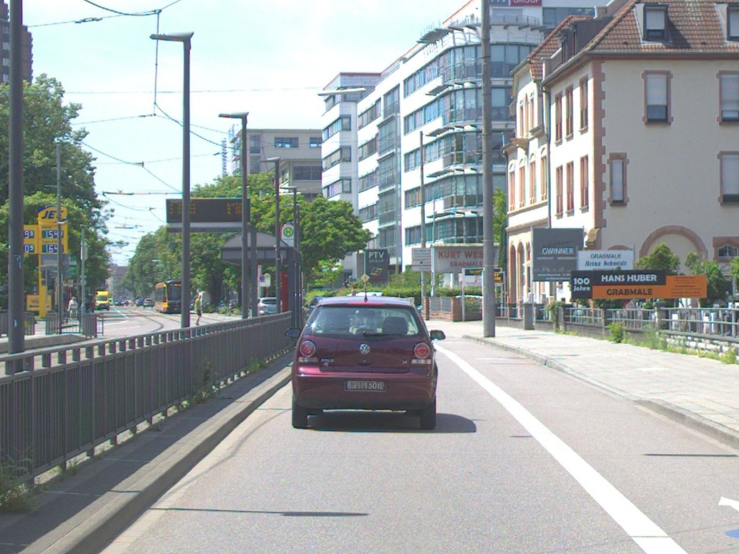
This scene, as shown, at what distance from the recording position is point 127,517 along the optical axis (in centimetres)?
1323

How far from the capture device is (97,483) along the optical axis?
1521 centimetres

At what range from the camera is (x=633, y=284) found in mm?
72232

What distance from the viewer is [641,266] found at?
74691 millimetres

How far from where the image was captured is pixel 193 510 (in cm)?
1469

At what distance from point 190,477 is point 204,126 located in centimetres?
1051

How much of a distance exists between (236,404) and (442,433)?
5049mm

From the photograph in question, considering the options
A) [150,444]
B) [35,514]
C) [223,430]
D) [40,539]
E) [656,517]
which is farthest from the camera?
[223,430]

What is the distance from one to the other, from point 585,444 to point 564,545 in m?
8.90

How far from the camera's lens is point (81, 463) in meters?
15.2

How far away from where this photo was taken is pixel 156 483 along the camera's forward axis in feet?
50.9

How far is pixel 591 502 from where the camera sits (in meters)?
15.7

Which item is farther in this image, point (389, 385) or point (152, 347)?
point (389, 385)

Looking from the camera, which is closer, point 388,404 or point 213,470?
point 213,470

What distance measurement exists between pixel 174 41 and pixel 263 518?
13037mm

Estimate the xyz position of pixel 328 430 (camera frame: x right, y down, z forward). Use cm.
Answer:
(-46, 173, 2343)

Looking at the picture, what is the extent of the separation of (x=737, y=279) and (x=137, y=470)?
193 feet

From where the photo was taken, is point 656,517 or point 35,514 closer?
point 35,514

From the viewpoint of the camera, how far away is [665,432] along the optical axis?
24.0 m

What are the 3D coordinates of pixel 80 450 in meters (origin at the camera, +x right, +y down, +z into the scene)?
(-2.16, 1.29, 15.51)

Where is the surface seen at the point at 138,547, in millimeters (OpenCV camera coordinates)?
(-1398, 1632, 12570)

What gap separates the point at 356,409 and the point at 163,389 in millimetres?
2207

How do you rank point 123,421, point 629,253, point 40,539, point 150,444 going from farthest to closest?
point 629,253 → point 150,444 → point 123,421 → point 40,539
